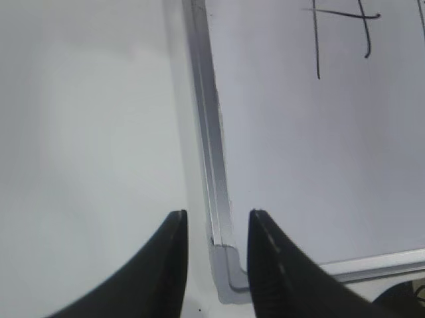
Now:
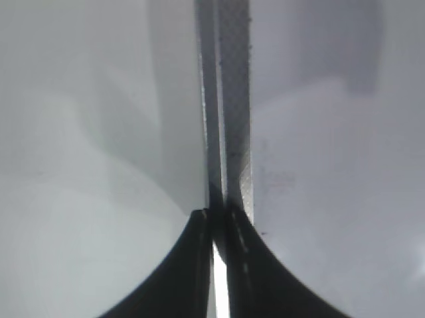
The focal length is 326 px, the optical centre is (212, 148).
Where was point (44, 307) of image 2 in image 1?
[100, 68]
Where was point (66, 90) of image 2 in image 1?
out of view
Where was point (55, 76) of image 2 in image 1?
out of view
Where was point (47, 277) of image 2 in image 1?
[103, 50]
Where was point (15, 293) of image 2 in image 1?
[85, 59]
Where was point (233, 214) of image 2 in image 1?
on the gripper
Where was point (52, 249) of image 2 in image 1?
[107, 32]
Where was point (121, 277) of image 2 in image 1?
[142, 50]
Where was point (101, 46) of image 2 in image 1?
out of view
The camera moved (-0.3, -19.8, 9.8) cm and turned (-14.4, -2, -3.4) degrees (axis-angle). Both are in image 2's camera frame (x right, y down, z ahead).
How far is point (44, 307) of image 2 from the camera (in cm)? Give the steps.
In image 1: (100, 68)
Lens distortion: small
Without the rotation = (100, 68) rotated by (14.4, 2, 3.4) degrees = (110, -32)
Parallax in y = -32 − 307 = -339 px
Pixels from centre = -32 − 148 = -180 px
Depth = (focal length × move down − pixels from centre × move ahead) / parallax = (326 × (-19.8) − (-180) × 9.8) / (-339) = (-6454.8 − (-1764)) / (-339) = -4690.8 / (-339) = 13.8 cm
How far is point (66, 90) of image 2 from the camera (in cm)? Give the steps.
In image 1: out of view, so can't triangulate
Estimated depth ≈ 11.4 cm
